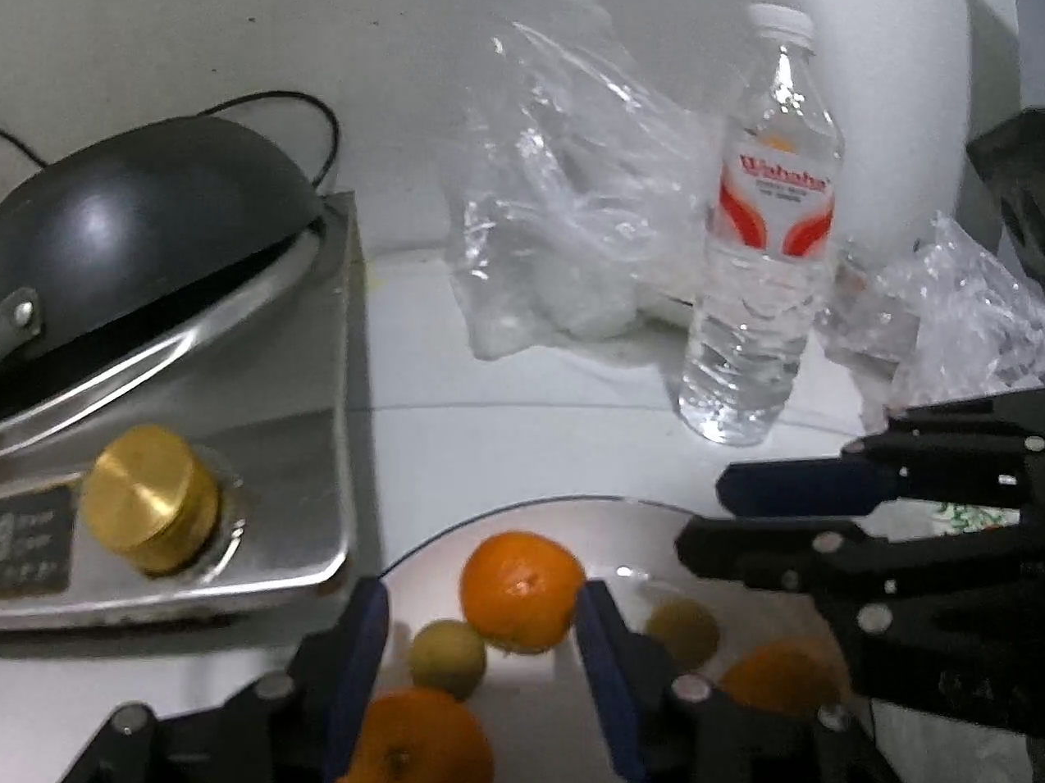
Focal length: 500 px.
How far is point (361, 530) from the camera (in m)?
0.220
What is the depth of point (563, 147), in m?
0.233
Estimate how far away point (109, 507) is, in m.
0.108
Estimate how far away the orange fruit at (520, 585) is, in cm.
15.8
